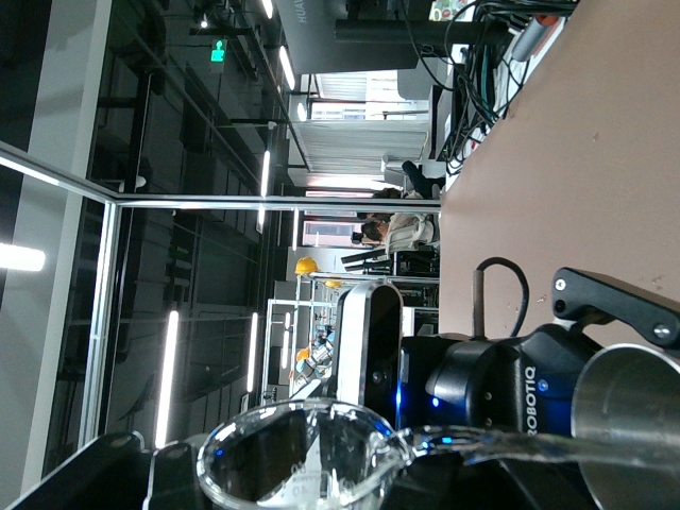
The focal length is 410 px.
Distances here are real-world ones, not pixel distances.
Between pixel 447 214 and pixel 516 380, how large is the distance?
3.613 feet

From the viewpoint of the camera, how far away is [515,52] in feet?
2.120

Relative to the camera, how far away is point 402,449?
10.8 centimetres

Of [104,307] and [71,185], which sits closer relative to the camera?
[71,185]

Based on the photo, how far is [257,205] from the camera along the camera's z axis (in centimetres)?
139.7

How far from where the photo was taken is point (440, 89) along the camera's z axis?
1.292 m

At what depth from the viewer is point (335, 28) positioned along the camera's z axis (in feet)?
2.840

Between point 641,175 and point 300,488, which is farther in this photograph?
point 641,175

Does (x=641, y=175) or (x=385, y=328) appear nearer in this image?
(x=385, y=328)

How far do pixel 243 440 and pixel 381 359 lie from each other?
0.100 meters

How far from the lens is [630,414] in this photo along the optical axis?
0.128m

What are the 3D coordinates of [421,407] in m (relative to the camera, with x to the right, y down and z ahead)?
(0.044, 0.084, 0.227)

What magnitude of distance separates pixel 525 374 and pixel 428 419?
0.194 feet

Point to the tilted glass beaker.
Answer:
(303, 463)

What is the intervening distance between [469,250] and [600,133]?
558 millimetres

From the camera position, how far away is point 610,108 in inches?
16.16

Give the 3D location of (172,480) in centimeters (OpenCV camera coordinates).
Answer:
(-3.8, 5.1, 9.2)

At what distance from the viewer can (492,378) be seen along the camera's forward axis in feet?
0.661
